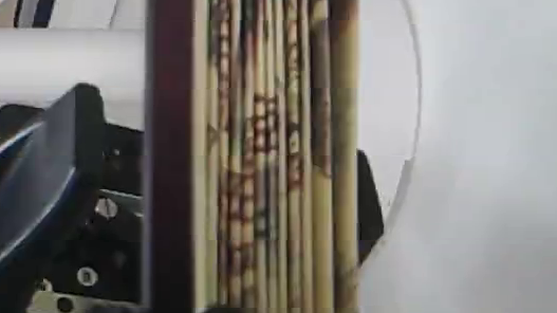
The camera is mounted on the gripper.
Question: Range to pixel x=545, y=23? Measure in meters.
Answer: 0.292

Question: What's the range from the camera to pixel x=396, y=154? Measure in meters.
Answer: 0.342

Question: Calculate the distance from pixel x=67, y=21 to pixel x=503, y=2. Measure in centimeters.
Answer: 43.2

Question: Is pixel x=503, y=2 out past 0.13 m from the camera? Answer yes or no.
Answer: Yes.

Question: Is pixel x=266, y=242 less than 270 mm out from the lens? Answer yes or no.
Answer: Yes.

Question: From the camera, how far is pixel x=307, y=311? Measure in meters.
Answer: 0.132

